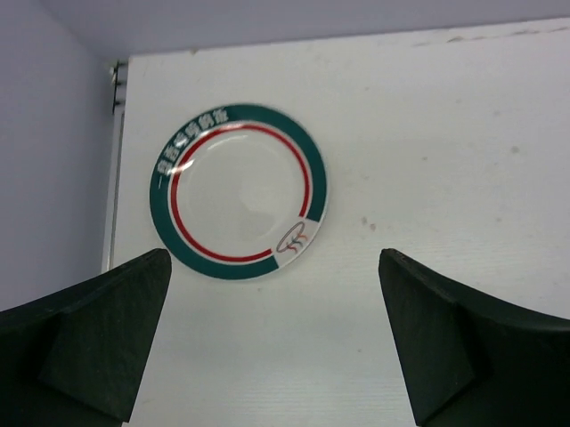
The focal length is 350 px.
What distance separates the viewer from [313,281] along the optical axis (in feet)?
1.240

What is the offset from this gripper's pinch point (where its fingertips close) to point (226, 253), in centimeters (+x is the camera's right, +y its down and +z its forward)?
(-6.1, 2.3, 23.3)

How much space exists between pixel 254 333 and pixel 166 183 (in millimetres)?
195

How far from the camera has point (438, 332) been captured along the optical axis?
0.093 meters

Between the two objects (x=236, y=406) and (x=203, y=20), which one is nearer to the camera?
(x=236, y=406)

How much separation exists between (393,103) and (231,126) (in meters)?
0.191

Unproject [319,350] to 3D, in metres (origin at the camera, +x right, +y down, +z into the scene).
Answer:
(0.033, 0.140, 0.365)

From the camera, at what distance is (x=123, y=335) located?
0.108m

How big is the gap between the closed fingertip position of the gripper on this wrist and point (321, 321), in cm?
24.3

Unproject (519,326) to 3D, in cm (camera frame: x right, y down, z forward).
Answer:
(4.4, 2.0, 6.5)

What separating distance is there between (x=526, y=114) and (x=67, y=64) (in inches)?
20.94

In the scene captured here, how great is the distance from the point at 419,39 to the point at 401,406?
414 millimetres

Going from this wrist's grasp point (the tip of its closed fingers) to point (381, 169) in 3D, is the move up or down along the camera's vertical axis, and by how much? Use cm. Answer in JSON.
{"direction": "up", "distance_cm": 7.1}

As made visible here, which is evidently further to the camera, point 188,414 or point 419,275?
point 188,414

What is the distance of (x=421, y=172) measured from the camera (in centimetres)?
38.7

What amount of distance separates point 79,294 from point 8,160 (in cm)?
32.3

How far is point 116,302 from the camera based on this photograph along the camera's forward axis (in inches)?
4.09

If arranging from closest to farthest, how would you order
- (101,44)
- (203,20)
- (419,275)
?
(419,275) → (203,20) → (101,44)

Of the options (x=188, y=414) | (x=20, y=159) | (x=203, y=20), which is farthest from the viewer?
(x=203, y=20)

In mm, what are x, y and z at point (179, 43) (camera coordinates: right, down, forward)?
(-137, -222, 438)

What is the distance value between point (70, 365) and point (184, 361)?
32.6 cm

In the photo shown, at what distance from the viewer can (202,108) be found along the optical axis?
432mm

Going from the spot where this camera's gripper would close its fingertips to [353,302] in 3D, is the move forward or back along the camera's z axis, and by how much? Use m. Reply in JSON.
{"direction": "forward", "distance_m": 0.220}

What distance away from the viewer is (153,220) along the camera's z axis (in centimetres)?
38.5

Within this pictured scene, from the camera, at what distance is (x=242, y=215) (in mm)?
390

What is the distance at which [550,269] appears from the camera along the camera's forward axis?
0.353 metres

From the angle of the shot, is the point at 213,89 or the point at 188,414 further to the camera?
the point at 213,89
